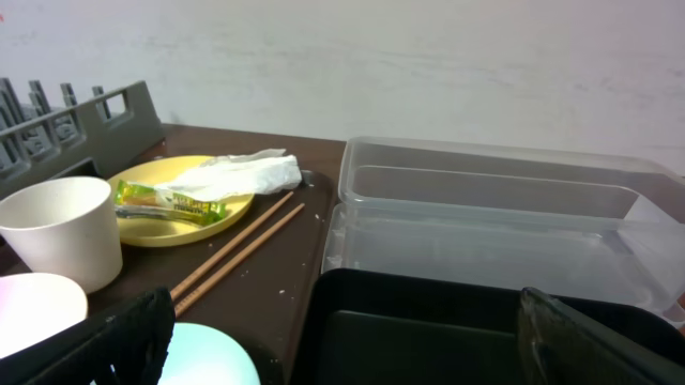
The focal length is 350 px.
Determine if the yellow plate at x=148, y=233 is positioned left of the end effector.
Yes

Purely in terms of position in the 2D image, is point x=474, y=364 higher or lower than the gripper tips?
Lower

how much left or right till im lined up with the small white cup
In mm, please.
198 millimeters to the left

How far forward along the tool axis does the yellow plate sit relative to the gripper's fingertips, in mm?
About 244 millimeters

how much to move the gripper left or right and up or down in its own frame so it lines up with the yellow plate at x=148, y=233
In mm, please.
206 millimeters to the left, 124 millimeters down

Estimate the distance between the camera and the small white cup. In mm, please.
About 257 millimeters

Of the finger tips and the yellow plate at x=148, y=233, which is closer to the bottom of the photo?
The finger tips

